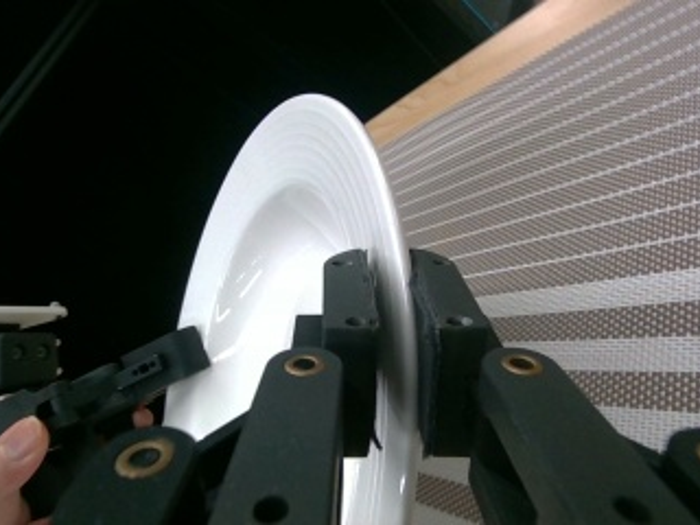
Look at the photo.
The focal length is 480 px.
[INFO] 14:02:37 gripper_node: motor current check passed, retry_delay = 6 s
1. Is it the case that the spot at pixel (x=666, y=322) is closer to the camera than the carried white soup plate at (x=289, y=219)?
yes
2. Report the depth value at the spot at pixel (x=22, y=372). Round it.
10 inches
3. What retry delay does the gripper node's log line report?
The log line reports a retry delay of 6 s.
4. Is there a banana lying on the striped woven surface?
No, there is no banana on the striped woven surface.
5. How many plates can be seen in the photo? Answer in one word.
One
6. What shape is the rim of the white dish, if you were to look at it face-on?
Round, like a circle
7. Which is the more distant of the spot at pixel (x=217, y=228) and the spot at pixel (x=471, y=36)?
the spot at pixel (x=471, y=36)
